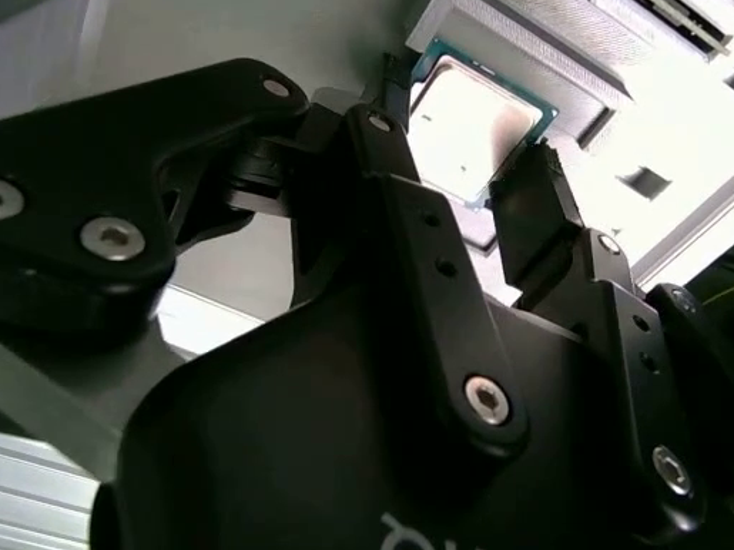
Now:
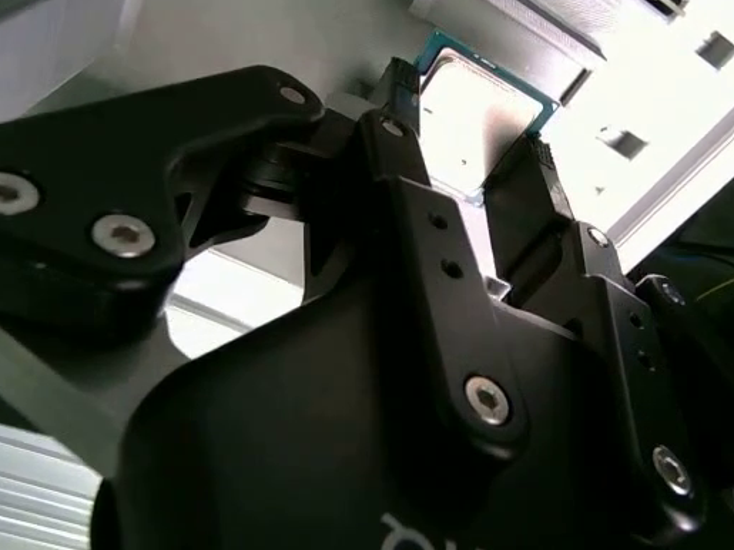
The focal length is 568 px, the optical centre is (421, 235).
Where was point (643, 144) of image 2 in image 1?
[665, 183]
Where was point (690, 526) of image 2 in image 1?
on the gripper
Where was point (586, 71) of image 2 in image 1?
[608, 110]
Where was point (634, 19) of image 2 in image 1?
[662, 49]
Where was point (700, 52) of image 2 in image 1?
[731, 82]
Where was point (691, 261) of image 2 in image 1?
hidden
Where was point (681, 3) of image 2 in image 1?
[724, 39]
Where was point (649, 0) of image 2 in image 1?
[685, 35]
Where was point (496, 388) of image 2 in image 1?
on the gripper
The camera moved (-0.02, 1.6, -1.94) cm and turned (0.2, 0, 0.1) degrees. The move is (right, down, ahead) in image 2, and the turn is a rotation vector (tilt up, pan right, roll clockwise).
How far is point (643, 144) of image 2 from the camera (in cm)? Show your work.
In image 1: (665, 183)
Lens distortion: small
With the camera's turn undone = (665, 183) rotated by (-0.2, 0, -0.1) degrees = (665, 185)
Parallax in y = 185 - 144 = 41 px
Pixels from centre = 185 - 235 = -50 px
Depth = (focal length * move down - pixels from centre * move ahead) / parallax = (568 * 1.6 - (-50) * (-1.94)) / 41 = (908.8 - 97) / 41 = 811.8 / 41 = 19.8 cm
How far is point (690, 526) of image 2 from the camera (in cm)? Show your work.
In image 1: it moves with the camera, so can't triangulate
Estimated depth ≈ 7.0 cm
